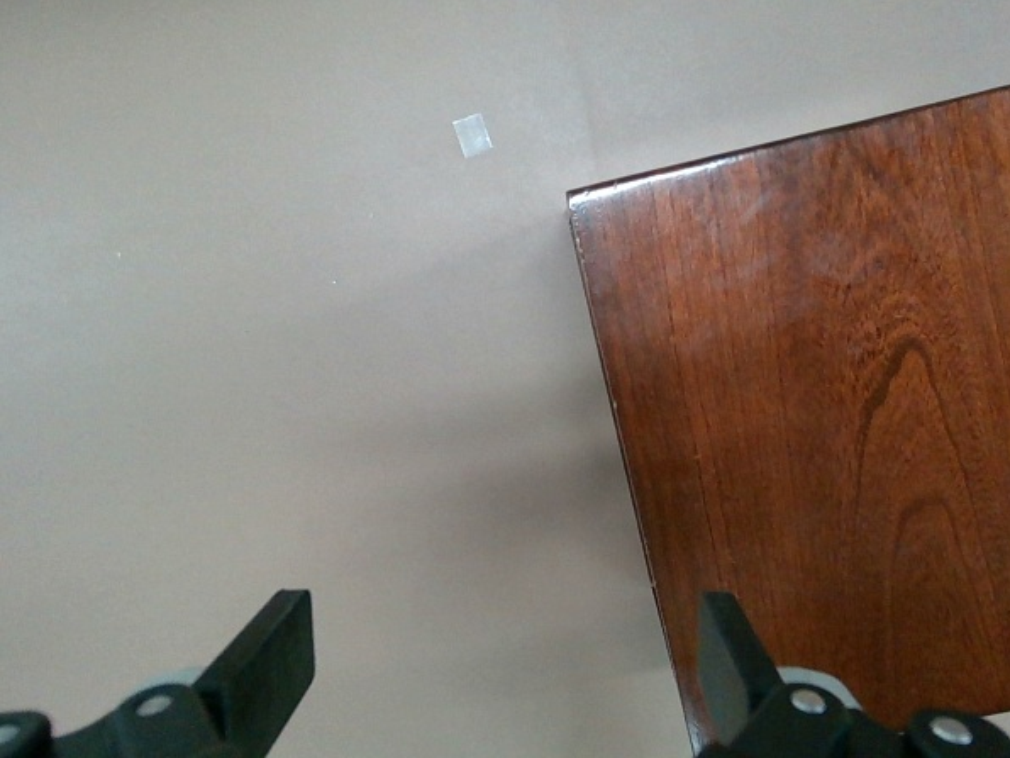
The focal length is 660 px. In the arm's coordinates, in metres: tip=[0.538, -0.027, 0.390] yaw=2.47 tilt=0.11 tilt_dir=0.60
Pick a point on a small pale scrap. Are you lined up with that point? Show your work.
Small pale scrap: at (471, 131)
Where the gripper would land: (550, 340)
Offset right in the picture ≈ -0.059 m
Offset up in the picture ≈ 0.170 m
Picture right, in the arm's axes = (cos(yaw), sin(yaw)) = (cos(2.47), sin(2.47)) = (-0.783, 0.622)
Picture up, in the arm's axes = (-sin(yaw), cos(yaw)) = (-0.622, -0.783)
Move = offset right * picture right + offset up * picture up = -0.059 * (-0.783, 0.622) + 0.170 * (-0.622, -0.783) = (-0.060, -0.170) m
New position = tip + move = (0.538, -0.027) + (-0.060, -0.170) = (0.478, -0.197) m
Length of the move = sqrt((-0.060)^2 + (-0.170)^2) = 0.180 m
Lined up (within 0.02 m)? 0.180 >= 0.02, so no
